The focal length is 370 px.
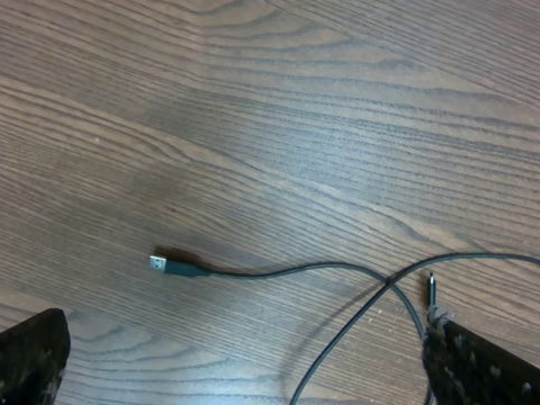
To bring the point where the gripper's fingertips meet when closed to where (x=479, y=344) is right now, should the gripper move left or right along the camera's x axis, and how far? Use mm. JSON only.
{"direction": "right", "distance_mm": 50}

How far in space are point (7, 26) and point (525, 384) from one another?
0.365 m

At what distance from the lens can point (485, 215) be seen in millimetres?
317

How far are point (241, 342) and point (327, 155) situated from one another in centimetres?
17.2

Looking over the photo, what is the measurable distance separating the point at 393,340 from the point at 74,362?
27.1 centimetres

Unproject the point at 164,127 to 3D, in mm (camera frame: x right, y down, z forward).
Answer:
(-84, -60, 289)

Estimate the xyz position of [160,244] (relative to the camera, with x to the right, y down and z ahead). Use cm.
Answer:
(-9.0, 3.5, 29.5)

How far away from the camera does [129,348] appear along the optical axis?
0.983ft

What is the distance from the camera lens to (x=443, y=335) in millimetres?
89

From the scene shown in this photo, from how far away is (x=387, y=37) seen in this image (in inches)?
11.77

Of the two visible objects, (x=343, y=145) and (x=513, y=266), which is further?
(x=513, y=266)

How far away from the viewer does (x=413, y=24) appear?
0.300 meters

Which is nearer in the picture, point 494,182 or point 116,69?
point 116,69

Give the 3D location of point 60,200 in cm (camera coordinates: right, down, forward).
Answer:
(-16.9, -0.1, 28.6)

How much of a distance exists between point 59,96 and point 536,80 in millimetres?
389

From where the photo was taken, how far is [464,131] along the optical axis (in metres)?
0.310

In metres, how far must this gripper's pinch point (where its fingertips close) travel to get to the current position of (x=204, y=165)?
0.214

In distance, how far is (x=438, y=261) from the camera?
0.316m

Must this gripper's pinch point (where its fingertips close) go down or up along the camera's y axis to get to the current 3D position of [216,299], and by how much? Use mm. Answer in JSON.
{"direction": "down", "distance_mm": 47}

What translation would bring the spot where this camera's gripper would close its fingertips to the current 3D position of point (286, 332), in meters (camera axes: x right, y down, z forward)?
(0.019, 0.076, 0.215)

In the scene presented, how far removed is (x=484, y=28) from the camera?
0.305 m

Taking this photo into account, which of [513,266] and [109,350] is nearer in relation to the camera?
[109,350]

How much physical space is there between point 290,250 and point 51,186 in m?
0.201

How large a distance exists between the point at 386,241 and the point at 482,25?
19.3cm

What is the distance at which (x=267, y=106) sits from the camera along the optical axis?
11.59 inches
